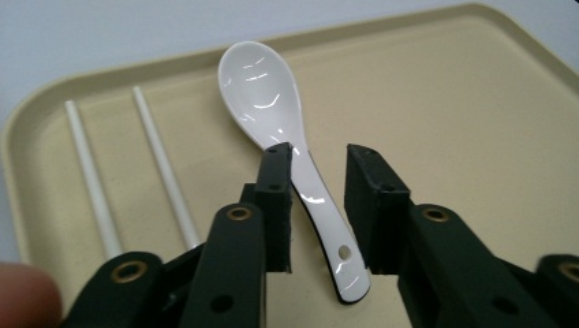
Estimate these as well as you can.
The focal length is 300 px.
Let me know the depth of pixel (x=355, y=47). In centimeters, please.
21.4
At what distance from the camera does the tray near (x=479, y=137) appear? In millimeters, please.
199
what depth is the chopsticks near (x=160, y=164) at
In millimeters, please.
136
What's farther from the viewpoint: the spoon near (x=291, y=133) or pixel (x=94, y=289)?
spoon near (x=291, y=133)
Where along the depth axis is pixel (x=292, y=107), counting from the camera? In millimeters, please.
164
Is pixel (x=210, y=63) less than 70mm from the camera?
No.
